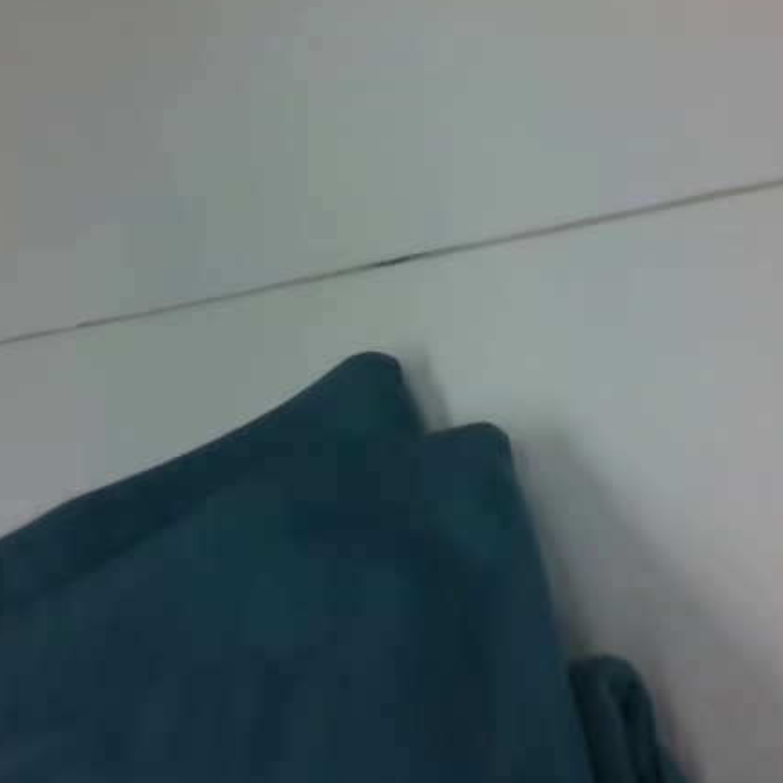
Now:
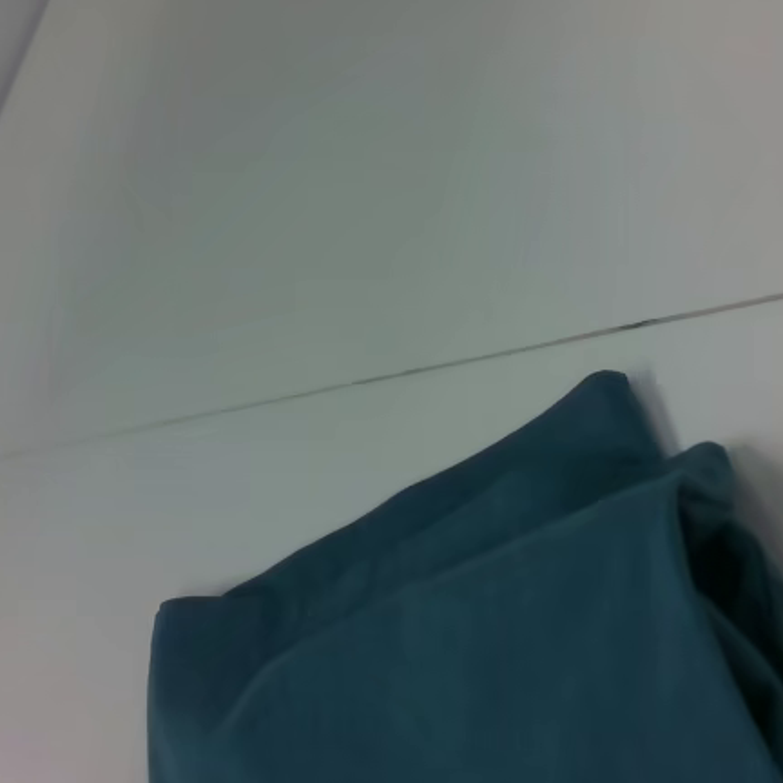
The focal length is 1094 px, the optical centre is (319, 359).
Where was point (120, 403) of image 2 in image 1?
out of view
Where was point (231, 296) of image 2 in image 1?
out of view
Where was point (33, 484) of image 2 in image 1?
out of view
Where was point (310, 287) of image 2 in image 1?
out of view
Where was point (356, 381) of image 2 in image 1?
[12, 351]
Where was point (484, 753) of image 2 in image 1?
out of view
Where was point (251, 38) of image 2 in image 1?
out of view
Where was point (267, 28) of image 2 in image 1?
out of view
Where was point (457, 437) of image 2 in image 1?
[155, 431]
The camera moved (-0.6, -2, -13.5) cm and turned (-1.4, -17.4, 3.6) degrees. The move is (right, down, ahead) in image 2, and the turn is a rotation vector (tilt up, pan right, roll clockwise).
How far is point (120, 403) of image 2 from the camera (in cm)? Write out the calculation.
In image 1: out of view, so can't triangulate
Depth ~ 66.0 cm
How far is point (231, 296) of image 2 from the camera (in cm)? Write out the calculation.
In image 1: out of view, so can't triangulate
Depth ~ 63.9 cm
